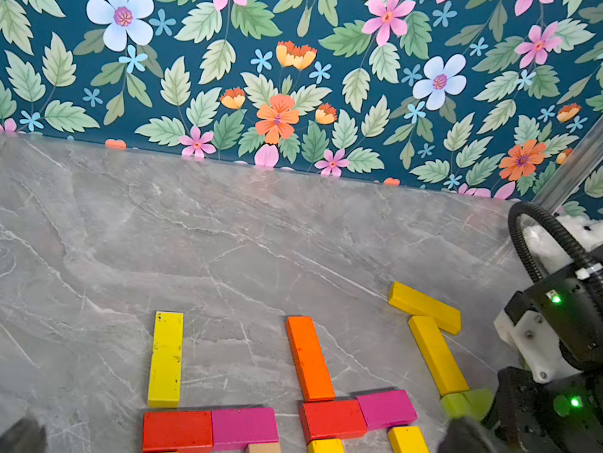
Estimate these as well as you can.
Prompt: How big is the sideways gap from the hand to the pink block at (x=241, y=428), and which way?
Response: Left 1.0 cm

Prompt: Can you confirm the red block at (x=172, y=430) lies to the right of the end effector?
Response: No

Prompt: Along the line the hand is pointing, how far ahead of the fingertips does the pink block at (x=241, y=428) lie?
Response: About 18.4 cm

Prompt: How far must the jaws travel forward to reach the level of the red block at (x=172, y=430)?
Response: About 17.2 cm

